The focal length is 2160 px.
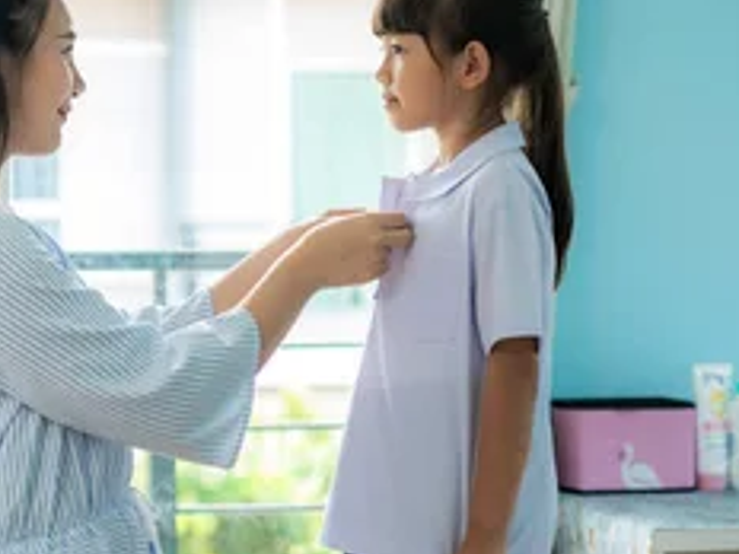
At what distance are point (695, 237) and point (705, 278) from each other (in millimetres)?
73

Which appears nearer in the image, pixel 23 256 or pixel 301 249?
pixel 23 256

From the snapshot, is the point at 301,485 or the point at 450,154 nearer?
the point at 450,154

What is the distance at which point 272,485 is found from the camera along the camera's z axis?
368cm

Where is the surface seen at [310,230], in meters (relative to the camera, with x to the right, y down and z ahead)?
(-0.06, -0.05, 2.19)

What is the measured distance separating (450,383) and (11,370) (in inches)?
32.5

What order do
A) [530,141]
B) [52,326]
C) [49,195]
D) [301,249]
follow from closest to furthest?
1. [52,326]
2. [301,249]
3. [530,141]
4. [49,195]

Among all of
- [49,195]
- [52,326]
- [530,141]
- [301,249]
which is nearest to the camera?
[52,326]

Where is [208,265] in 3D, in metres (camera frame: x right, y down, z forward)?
(-0.27, -0.02, 3.59)

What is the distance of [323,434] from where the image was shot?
3.69 metres

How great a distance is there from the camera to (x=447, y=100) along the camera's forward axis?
2.47 m

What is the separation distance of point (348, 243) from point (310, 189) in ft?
4.96

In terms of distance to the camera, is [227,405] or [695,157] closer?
[227,405]

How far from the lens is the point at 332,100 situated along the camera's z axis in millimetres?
3642

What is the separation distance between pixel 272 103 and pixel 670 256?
733mm

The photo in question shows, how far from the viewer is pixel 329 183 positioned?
3.65 metres

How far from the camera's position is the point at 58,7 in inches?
71.0

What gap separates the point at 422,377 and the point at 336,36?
1357 mm

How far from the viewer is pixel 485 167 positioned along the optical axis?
237 cm

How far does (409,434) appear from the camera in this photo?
2.40 meters

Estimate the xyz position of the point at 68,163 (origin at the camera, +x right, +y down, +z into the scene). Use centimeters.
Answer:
(-49, -19, 352)

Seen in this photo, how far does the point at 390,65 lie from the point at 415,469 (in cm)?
47

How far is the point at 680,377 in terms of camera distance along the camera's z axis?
3.75 m
